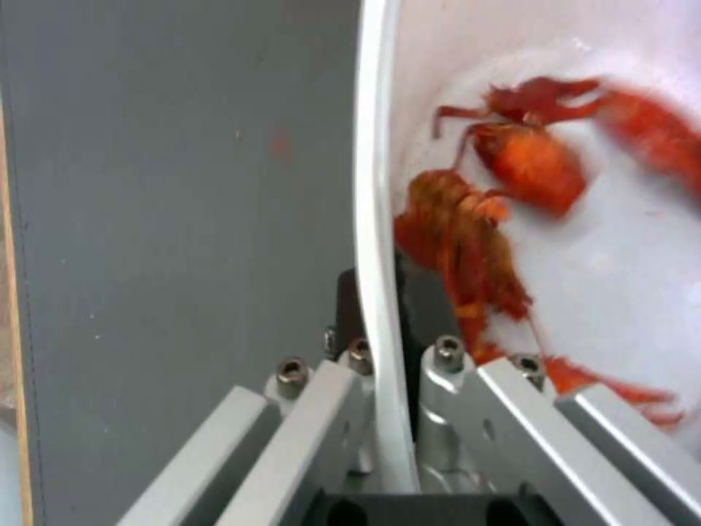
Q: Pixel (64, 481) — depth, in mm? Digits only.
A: 139
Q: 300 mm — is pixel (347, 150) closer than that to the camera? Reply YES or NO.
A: YES
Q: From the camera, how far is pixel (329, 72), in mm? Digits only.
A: 198
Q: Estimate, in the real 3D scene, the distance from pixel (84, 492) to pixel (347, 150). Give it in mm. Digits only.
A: 160
